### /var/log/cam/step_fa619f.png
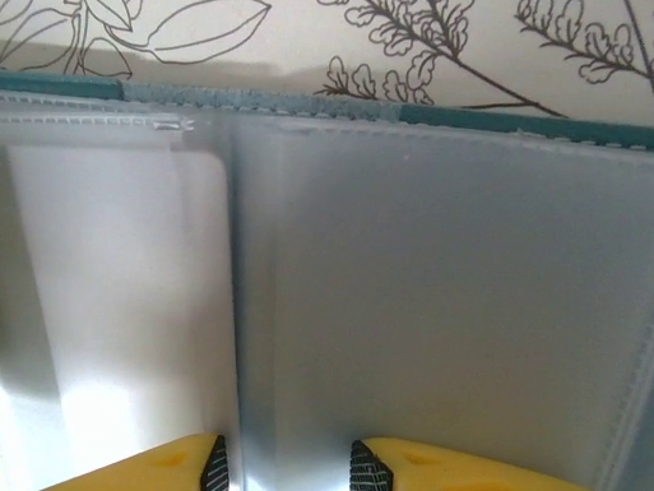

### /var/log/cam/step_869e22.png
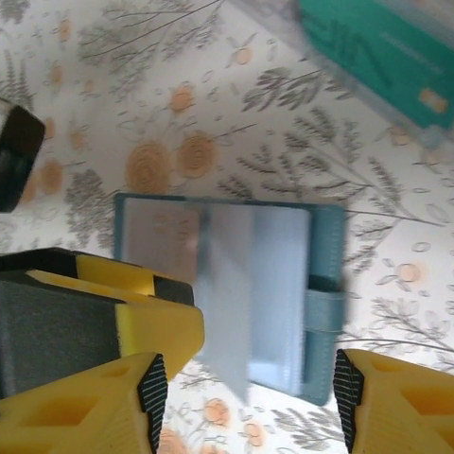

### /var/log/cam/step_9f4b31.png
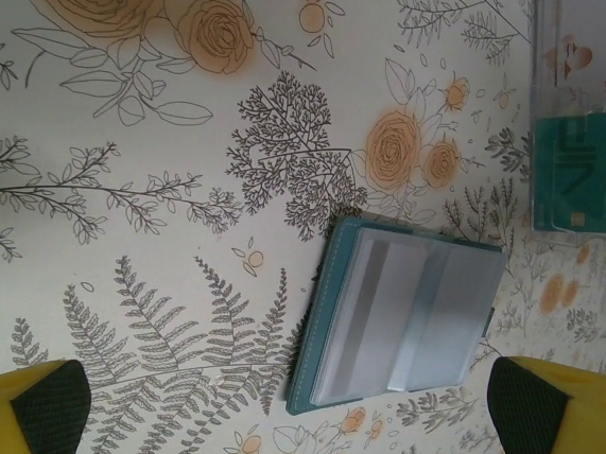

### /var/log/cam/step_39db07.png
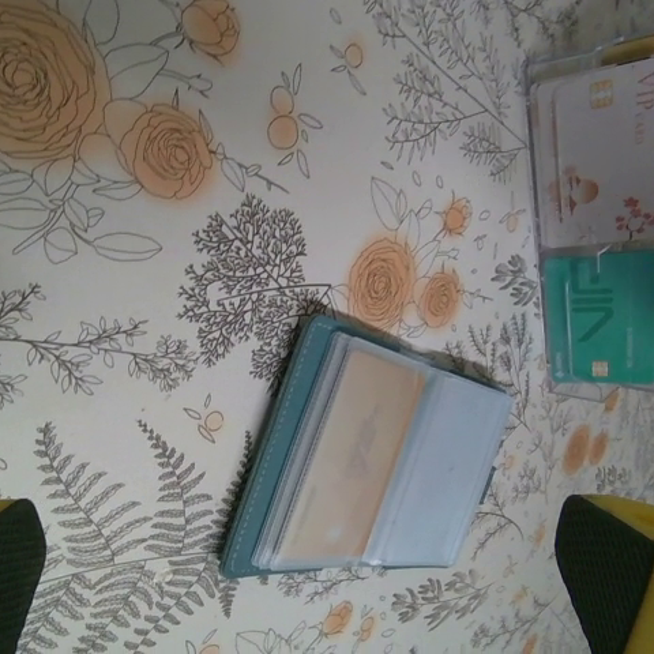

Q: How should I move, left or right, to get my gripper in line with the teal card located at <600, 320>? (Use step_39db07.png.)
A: Right.
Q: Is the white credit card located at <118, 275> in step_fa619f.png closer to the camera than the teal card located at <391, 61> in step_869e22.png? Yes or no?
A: Yes.
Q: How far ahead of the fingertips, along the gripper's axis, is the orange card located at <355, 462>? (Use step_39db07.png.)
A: ~0.105 m.
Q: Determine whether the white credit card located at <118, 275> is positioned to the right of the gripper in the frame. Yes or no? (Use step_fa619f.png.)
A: No.
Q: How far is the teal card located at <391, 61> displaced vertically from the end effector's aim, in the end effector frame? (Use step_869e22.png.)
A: 0.069 m up.
